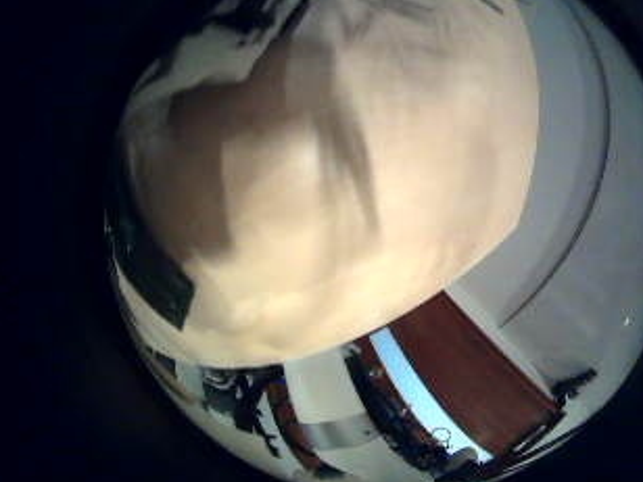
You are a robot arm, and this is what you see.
**Depth-wise, which is further back, the spot at pixel (374,259) or the spot at pixel (464,347)?**
the spot at pixel (464,347)

**Tell me the distance from the viewpoint to the spot at pixel (472,305). (in cm) A rough figure will do.**
roughly 83 centimetres

**What's the depth to the spot at pixel (397,205) in cm? A rough figure will do.**
roughly 7 centimetres

**Say whether the spot at pixel (376,259) is located less than 4.1 centimetres from the camera that shot this.**
no

**Distance of the spot at pixel (376,259) relative to the spot at pixel (464,347) in cm? A rough figure will do.**
roughly 142 centimetres

**Looking at this photo, what's the depth of the spot at pixel (437,332) in cm? A rough figure will do.**
roughly 96 centimetres

**Depth estimate for the spot at pixel (314,328), please. (in cm) A rough figure will do.**
roughly 13 centimetres

**What's the 3D distance the spot at pixel (397,205) to the spot at pixel (472,305) in cm? A rough figure will do.**
roughly 145 centimetres

